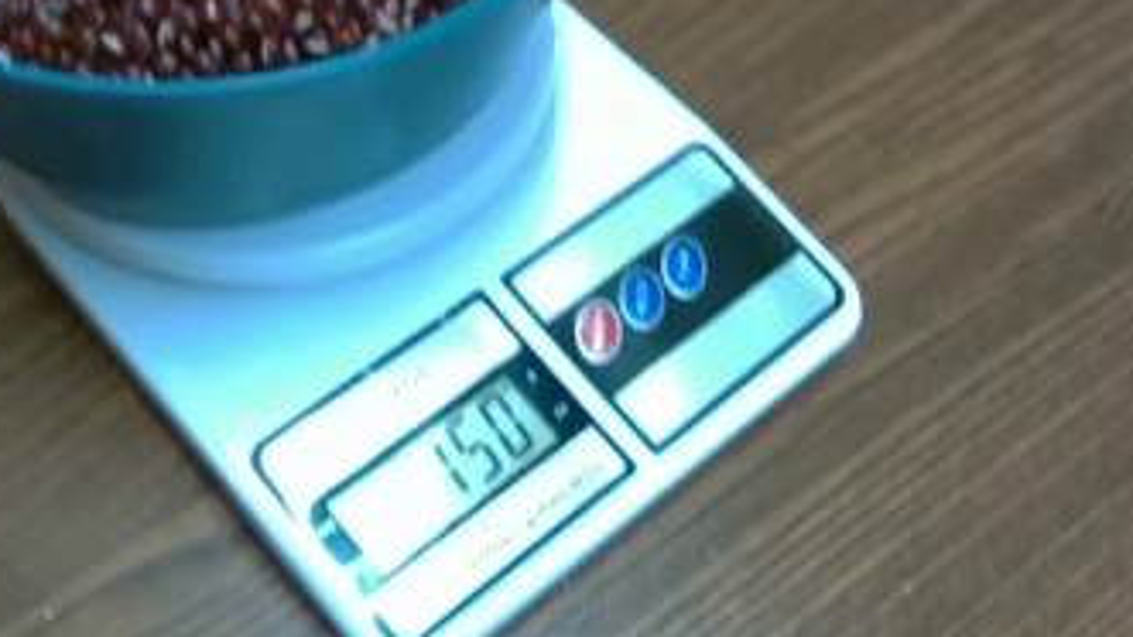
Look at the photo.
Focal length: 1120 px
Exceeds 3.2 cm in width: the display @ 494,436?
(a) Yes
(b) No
(b) No
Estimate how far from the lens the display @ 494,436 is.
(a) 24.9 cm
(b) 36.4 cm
(a) 24.9 cm
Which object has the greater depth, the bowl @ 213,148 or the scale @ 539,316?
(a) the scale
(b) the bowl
(a) the scale
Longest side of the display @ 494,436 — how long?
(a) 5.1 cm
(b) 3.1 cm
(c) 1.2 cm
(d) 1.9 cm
(a) 5.1 cm
